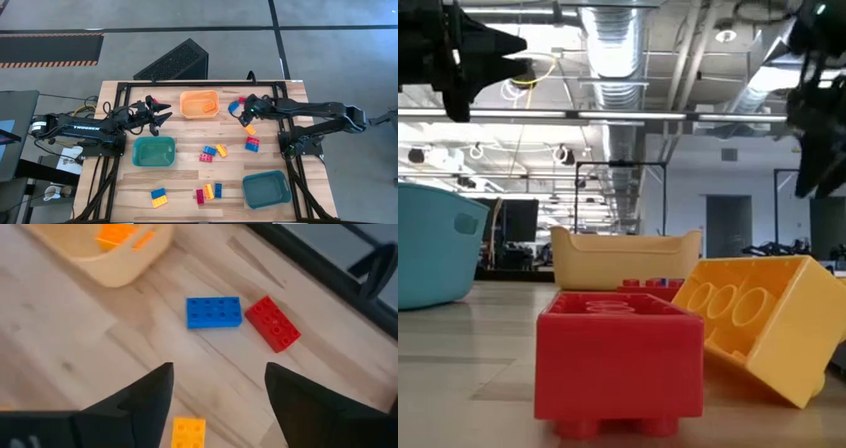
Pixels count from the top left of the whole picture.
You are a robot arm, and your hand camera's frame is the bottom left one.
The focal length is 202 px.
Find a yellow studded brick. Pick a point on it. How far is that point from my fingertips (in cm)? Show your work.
Where the fingertips would meet: pixel (221, 371), depth ≈ 10.9 cm
Yellow studded brick: pixel (188, 432), depth ≈ 19.4 cm
Forward = object depth - fingertip depth = 19.4 - 10.9 = 8.5 cm
Right of the fingertips ≈ -2.3 cm
Down from the fingertips ≈ 7.4 cm
Straight-line distance = √(forward² + right² + down²) = √(8.5² + (-2.3)² + 7.4²) = 11.5 cm
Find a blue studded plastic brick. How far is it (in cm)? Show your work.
Position in the image: (214, 312)
Edge pixels: (186, 313), (241, 312)
Size in pixels = √((241 - 186)² + (313 - 312)²) = 55 px
Physical size ≈ 6.4 cm
Distance = focal length × physical size / size in pixels = 202 × 6.4 / 55 = 23.5 cm
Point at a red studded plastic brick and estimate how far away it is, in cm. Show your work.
Position in the image: (272, 323)
Edge pixels: (255, 303), (290, 345)
Size in pixels = √((290 - 255)² + (345 - 303)²) = 55 px
Physical size ≈ 6.3 cm
Distance = focal length × physical size / size in pixels = 202 × 6.3 / 55 = 23.1 cm
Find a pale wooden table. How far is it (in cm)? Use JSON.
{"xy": [75, 342], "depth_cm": 22.6}
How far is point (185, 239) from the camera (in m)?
0.28
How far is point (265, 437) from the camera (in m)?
0.21
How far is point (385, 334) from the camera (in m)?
0.26
